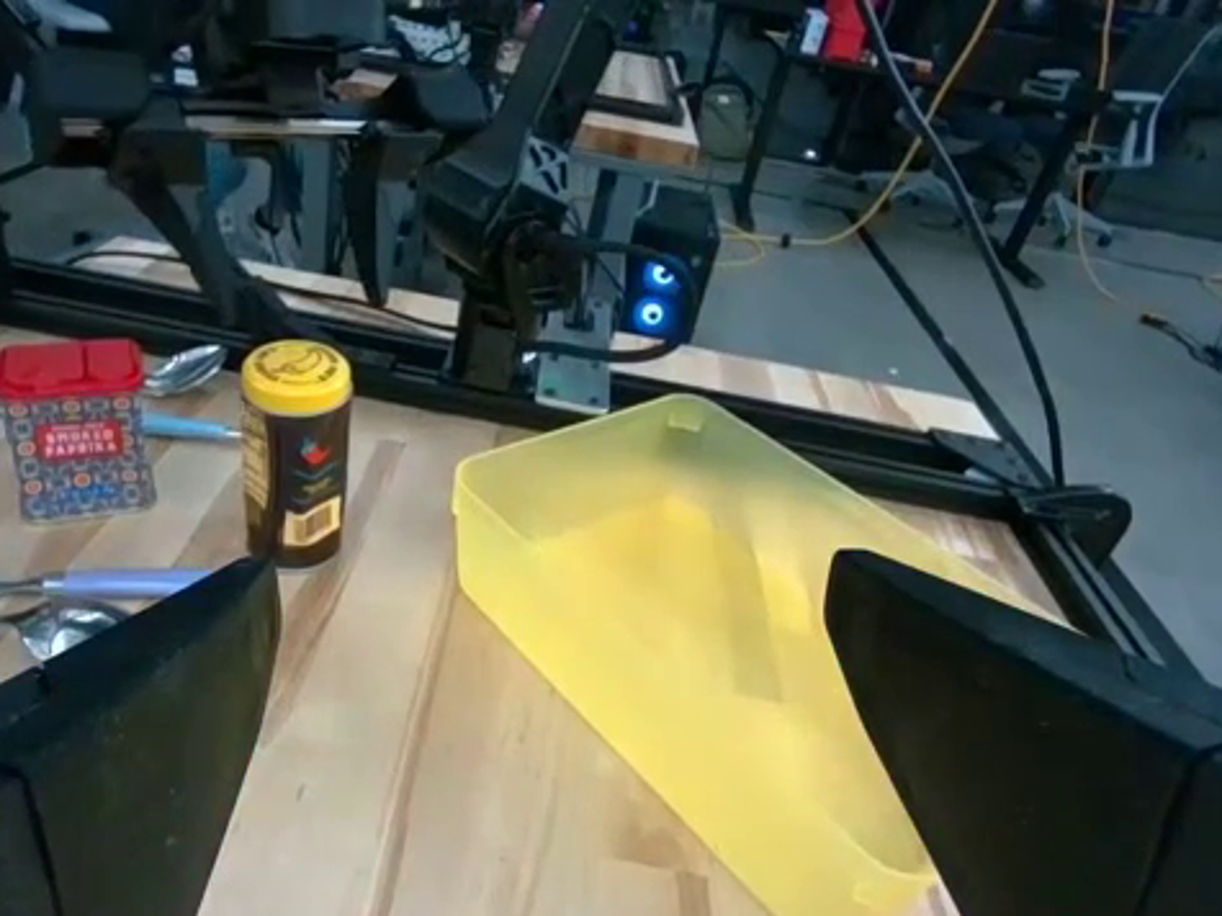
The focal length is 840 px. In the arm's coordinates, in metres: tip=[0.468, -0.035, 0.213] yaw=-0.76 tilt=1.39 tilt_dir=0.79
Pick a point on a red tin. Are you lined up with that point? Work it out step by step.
Red tin: pixel (70, 430)
Going straight down, the gripper lands: below the picture
Error right in the picture ~ -0.200 m
Error up in the picture ~ 0.270 m
Picture right, in the arm's axes = (cos(yaw), sin(yaw)) = (cos(-0.76), sin(-0.76)) = (0.725, -0.689)
Picture up, in the arm's axes = (-sin(yaw), cos(yaw)) = (0.689, 0.725)
Move = error right * picture right + error up * picture up = -0.200 * (0.725, -0.689) + 0.270 * (0.689, 0.725) = (0.041, 0.334) m
Target = tip + move = (0.468, -0.035) + (0.041, 0.334) = (0.509, 0.299) m
Length of the move = sqrt(0.041**2 + 0.334**2) = 0.337 m
Lined up (within 0.02 m)? 0.337 >= 0.02, so no
